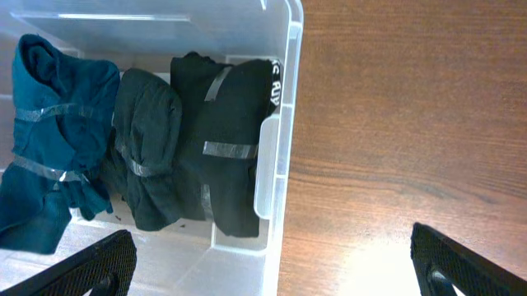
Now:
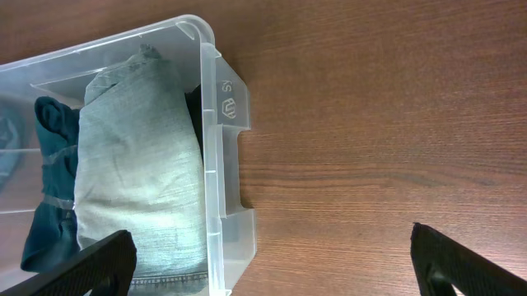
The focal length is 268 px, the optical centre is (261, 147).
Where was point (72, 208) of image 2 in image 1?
[61, 179]
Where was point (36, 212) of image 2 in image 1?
[5, 175]
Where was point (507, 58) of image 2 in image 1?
out of view
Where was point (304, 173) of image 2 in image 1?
[322, 168]
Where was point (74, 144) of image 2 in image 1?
[69, 101]
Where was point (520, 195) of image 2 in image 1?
[516, 215]
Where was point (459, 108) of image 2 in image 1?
[483, 128]
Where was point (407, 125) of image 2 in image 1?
[432, 137]
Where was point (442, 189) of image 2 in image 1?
[452, 202]
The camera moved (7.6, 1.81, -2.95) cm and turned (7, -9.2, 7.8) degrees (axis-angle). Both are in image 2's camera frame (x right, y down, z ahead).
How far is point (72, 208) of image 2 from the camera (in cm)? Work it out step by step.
Same point in image 1: (61, 179)
Lens distortion: small
Without the rotation = (61, 179) rotated by (-7, 9.2, -7.8) degrees = (125, 230)
Shift in x = 125 − 72 = 53 px
Pixels from centre = 125 − 261 = -136 px
Depth = (focal length × move right − pixels from centre × move ahead) ÷ shift = (268 × 7.6 − (-136) × (-2.95)) ÷ 53 = (2036.8 − 401.2) ÷ 53 = 1635.6 ÷ 53 = 30.9 cm
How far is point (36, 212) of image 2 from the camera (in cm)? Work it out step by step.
Same point in image 1: (5, 175)
Lens distortion: small
Without the rotation = (5, 175) rotated by (-7, 9.2, -7.8) degrees = (79, 232)
Shift in x = 79 − 36 = 43 px
Pixels from centre = 79 − 261 = -182 px
Depth = (focal length × move right − pixels from centre × move ahead) ÷ shift = (268 × 7.6 − (-182) × (-2.95)) ÷ 43 = (2036.8 − 536.9) ÷ 43 = 1499.9 ÷ 43 = 34.9 cm
